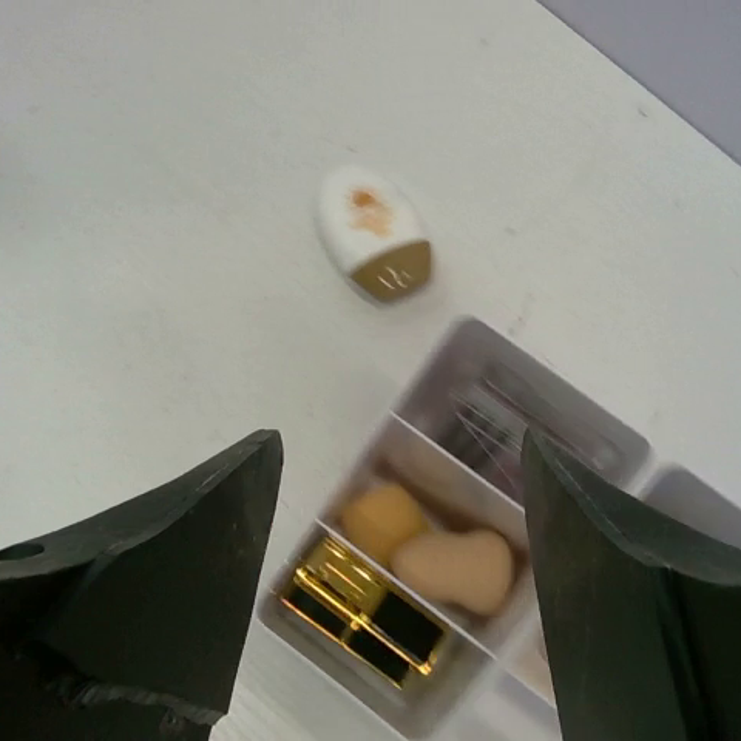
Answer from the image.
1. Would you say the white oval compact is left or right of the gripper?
left
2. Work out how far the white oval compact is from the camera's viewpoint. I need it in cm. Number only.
37.6
